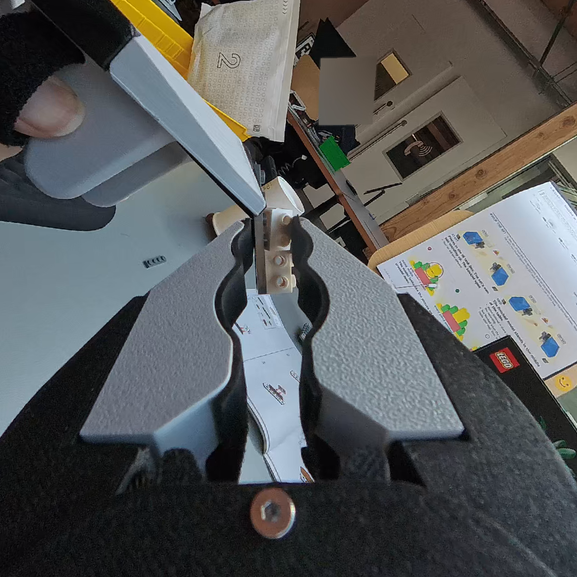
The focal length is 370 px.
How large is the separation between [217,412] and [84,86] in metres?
0.108

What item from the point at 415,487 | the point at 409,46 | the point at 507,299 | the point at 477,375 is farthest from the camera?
the point at 409,46

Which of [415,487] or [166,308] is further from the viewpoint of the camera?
[166,308]

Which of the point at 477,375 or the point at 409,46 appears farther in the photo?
the point at 409,46

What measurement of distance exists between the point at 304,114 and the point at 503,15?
140.27 inches

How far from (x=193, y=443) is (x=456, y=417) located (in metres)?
0.048

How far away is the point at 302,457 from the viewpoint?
1.454 ft

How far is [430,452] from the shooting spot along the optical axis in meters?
0.065

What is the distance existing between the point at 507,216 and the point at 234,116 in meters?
0.515

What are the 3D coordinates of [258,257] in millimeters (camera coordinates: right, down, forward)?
(-12, -13, 141)

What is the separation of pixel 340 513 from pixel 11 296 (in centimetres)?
28.1

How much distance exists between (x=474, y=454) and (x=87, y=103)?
0.137 m

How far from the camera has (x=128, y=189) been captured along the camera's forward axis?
0.491 ft

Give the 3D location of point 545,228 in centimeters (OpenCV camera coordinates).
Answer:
(45.8, -11.3, 67.2)

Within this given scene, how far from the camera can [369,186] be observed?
4.856 m

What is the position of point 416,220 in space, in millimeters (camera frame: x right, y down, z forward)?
(984, -551, 2876)

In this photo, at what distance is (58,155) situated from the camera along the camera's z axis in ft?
0.379

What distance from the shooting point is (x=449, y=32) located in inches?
171.94

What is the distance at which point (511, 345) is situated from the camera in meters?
0.502

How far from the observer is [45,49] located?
100 mm

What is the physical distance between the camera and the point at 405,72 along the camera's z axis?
4.605 meters

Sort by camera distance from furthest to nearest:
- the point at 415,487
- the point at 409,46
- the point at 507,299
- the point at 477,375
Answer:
the point at 409,46, the point at 507,299, the point at 477,375, the point at 415,487
